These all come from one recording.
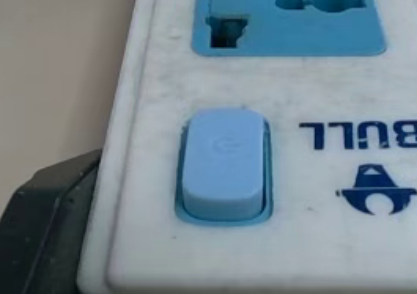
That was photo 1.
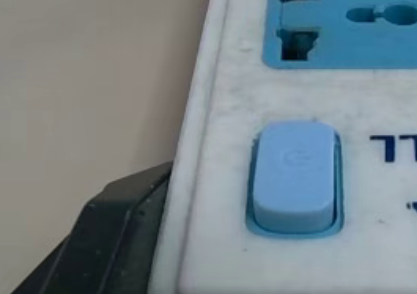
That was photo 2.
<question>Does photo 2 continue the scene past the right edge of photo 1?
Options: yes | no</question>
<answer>no</answer>
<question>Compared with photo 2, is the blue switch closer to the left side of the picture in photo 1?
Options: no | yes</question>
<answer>yes</answer>
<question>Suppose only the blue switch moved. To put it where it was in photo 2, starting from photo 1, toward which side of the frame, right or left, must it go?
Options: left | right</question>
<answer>right</answer>
